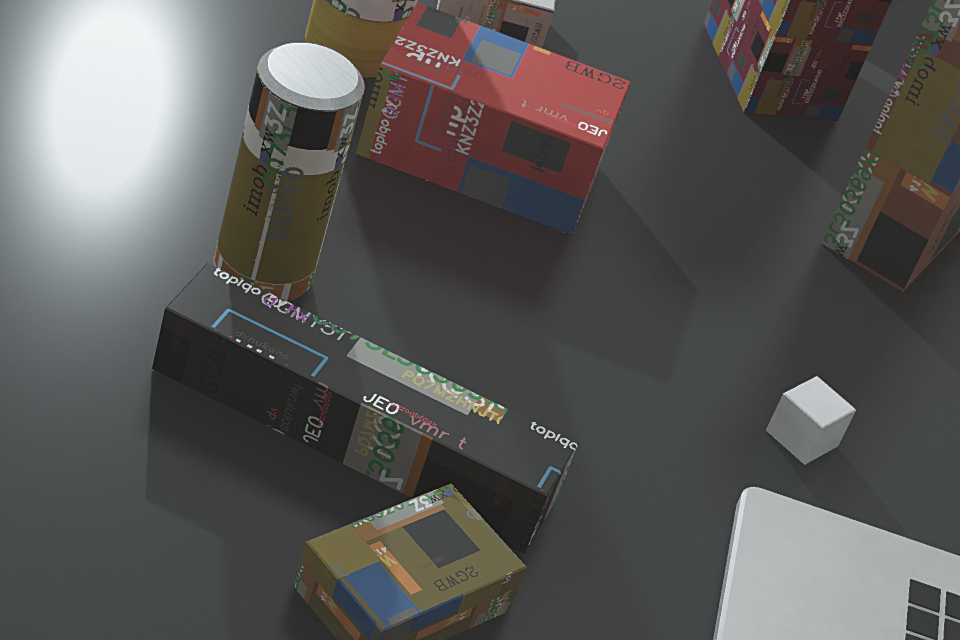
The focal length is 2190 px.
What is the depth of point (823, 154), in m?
1.377
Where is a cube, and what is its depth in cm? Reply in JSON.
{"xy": [810, 420], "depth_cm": 113.7}
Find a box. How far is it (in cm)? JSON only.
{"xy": [491, 117], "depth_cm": 121.4}
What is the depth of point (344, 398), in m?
1.040
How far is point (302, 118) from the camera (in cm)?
105.6
